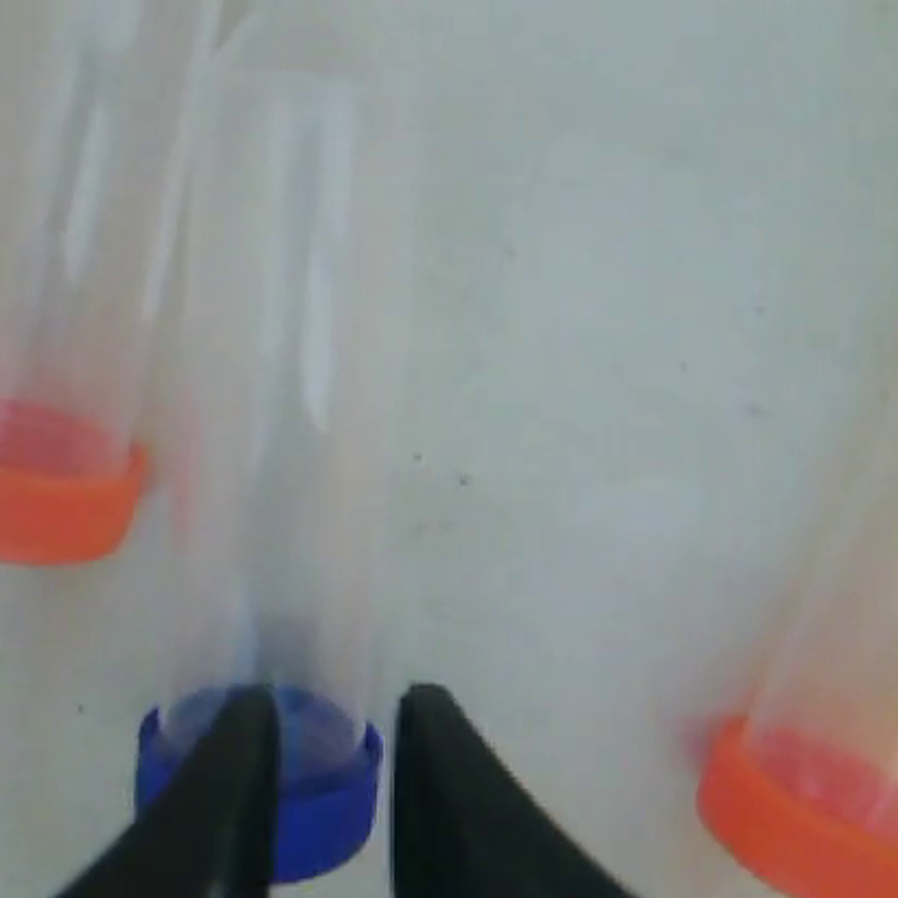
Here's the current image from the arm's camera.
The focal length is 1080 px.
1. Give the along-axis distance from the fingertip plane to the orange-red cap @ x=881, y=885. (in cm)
Something like 1.2 centimetres.
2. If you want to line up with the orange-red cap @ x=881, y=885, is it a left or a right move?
My answer: right.
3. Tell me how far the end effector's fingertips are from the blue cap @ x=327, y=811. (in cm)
I'd put it at 2.4 centimetres.
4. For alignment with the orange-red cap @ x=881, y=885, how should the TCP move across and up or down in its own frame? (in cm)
Move the gripper 7.0 centimetres to the right and 2.7 centimetres down.
